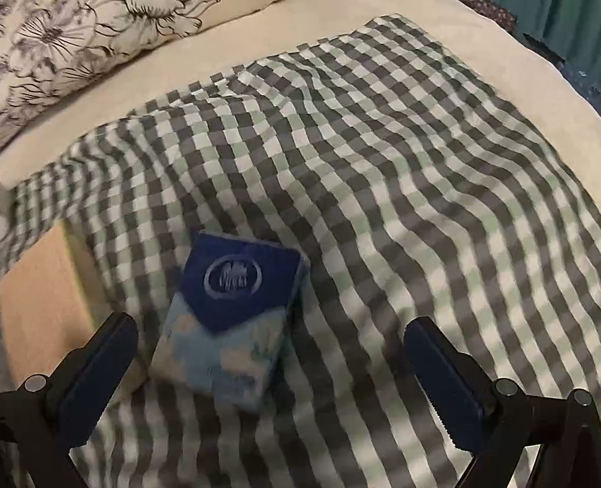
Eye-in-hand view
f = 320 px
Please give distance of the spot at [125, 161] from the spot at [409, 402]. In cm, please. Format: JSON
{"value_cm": 21.4}
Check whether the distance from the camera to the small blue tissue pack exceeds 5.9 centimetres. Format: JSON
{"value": true}
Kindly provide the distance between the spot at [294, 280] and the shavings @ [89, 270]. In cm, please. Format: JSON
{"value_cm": null}
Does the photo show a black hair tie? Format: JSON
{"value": false}
